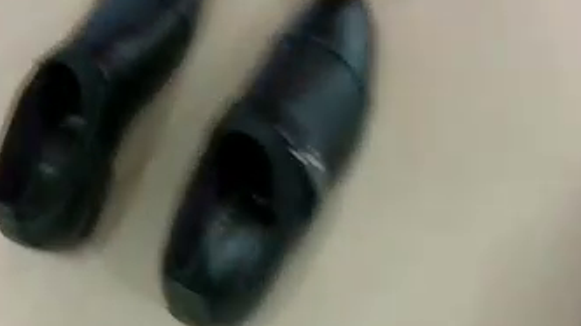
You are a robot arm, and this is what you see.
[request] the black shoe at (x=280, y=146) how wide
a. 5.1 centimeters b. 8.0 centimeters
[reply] b
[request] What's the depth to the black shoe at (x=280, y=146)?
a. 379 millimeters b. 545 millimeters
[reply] a
